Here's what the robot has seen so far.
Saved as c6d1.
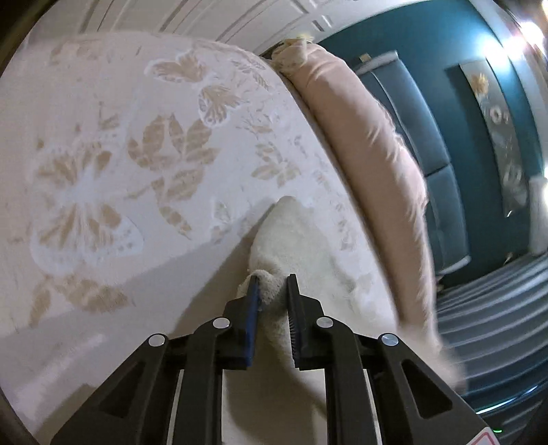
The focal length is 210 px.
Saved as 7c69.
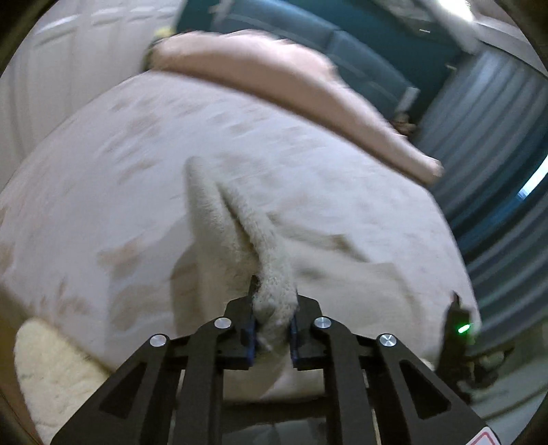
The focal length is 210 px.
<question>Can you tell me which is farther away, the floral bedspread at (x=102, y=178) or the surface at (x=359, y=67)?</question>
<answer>The surface at (x=359, y=67)</answer>
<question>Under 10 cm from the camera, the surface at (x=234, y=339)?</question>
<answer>Yes</answer>
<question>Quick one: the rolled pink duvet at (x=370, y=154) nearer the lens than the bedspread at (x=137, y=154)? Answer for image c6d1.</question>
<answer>No</answer>
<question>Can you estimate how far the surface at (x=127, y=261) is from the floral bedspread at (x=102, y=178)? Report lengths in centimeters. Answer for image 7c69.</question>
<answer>16.1 cm</answer>
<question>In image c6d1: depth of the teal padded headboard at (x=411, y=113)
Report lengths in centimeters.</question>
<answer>116.9 cm</answer>
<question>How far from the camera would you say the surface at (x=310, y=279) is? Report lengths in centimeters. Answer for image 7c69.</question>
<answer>32.7 cm</answer>
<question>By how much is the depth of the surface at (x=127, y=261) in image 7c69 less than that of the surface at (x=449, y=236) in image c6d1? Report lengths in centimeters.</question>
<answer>122.6 cm</answer>
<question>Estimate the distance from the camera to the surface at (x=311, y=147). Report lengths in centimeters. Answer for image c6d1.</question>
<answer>44.6 cm</answer>
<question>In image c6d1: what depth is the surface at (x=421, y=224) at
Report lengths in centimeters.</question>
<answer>60.2 cm</answer>
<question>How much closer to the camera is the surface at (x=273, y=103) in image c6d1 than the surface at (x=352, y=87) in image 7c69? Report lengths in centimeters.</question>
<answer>117.5 cm</answer>
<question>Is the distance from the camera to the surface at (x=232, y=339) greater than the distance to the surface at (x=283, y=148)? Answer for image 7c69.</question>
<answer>No</answer>
